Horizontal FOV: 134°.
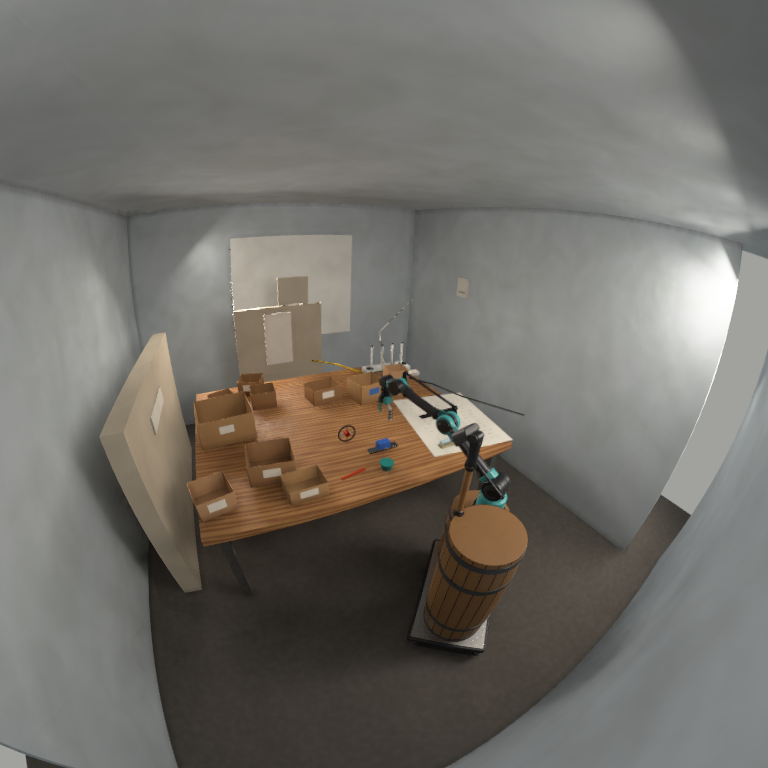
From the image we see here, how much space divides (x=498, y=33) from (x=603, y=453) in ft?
9.265

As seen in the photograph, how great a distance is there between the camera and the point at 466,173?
1628 mm

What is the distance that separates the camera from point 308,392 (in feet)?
9.282

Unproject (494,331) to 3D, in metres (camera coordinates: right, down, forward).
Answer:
(1.141, -0.542, 3.243)

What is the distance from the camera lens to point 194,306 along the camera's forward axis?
3194mm

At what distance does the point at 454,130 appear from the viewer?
950mm

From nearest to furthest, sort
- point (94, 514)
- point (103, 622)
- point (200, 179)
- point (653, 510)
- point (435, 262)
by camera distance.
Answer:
1. point (103, 622)
2. point (94, 514)
3. point (200, 179)
4. point (653, 510)
5. point (435, 262)

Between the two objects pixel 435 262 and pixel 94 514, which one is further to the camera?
pixel 435 262

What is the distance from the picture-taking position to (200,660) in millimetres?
1275

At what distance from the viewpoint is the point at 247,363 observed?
3.382 metres

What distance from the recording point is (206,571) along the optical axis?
1908mm

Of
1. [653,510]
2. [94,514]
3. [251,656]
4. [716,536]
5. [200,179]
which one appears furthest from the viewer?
[653,510]

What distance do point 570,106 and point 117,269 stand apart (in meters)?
3.455

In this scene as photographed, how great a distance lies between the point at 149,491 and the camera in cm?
138.6

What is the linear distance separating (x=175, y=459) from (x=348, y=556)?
157.8 cm

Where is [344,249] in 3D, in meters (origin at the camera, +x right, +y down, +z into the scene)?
(-0.477, -1.624, 3.732)

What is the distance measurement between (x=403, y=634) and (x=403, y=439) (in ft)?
4.552

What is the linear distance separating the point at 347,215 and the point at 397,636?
4164 mm

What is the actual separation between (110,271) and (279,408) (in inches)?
79.49

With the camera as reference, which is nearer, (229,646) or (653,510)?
(229,646)

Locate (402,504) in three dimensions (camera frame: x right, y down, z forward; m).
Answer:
(0.163, 1.061, 2.765)

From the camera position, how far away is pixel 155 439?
176.9cm

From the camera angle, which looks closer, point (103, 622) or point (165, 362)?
point (103, 622)
